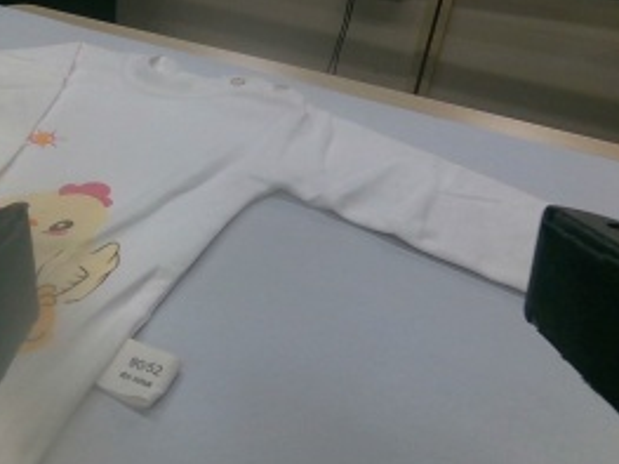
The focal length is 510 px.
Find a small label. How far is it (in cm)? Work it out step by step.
Location: (137, 380)
Edge pixels: (123, 399), (157, 349)
Apparent size = √((157 - 123)² + (399 - 349)²) = 60 px
Physical size ≈ 2.2 cm
Depth = focal length · physical size / apparent size = 510 · 2.2 / 60 = 18.7 cm
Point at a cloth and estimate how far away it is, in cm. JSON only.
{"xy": [161, 144], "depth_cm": 33.3}
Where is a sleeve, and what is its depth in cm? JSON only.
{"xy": [389, 184], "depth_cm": 31.0}
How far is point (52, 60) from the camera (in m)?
0.44
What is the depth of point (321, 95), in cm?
43.9
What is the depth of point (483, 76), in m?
1.41
